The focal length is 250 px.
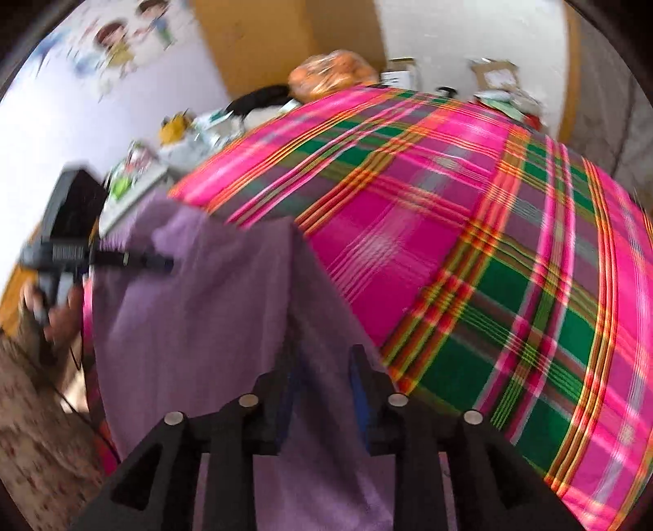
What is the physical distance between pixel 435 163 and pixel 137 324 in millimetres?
347

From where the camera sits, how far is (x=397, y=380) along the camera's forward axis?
0.13 metres

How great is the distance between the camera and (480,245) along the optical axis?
0.538 feet

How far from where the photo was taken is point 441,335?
0.14 m

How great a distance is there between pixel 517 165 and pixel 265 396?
0.34 meters

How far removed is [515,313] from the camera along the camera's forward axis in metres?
0.13

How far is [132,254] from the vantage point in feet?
0.58

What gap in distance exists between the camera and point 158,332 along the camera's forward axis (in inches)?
7.21

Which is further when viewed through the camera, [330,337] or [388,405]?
[330,337]

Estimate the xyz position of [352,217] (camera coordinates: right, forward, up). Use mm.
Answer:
(24, 207, 59)

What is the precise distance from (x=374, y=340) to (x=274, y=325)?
61 millimetres

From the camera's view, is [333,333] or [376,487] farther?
[333,333]

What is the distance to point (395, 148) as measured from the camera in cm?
25.6

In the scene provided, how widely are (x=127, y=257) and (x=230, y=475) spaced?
212 millimetres

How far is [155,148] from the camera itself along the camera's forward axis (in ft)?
3.44

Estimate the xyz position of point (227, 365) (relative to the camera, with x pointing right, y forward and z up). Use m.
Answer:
(-0.066, 0.156, -0.053)

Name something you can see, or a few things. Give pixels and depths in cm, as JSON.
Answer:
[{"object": "purple garment", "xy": [212, 310], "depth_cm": 17.8}, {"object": "plaid sheet", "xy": [469, 244], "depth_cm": 16.7}]

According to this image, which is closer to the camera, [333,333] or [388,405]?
[388,405]
